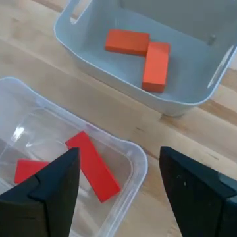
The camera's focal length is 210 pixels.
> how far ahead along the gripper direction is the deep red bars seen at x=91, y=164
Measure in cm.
13.5 centimetres
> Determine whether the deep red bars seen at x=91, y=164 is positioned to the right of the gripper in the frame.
no
